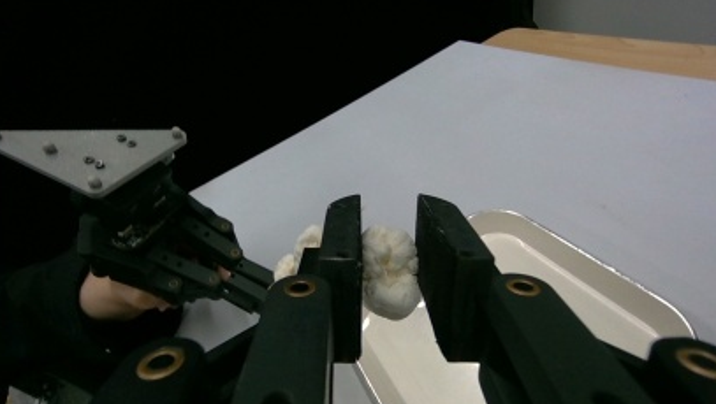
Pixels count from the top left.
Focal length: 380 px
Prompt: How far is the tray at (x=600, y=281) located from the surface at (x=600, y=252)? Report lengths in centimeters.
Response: 3 centimeters

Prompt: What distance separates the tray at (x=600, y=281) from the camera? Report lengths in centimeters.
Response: 22 centimeters

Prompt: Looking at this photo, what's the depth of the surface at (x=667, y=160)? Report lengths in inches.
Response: 11 inches

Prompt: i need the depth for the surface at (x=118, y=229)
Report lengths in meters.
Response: 0.23 meters

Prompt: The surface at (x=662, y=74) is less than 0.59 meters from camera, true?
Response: yes

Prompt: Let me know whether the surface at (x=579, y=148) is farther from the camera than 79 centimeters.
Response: no

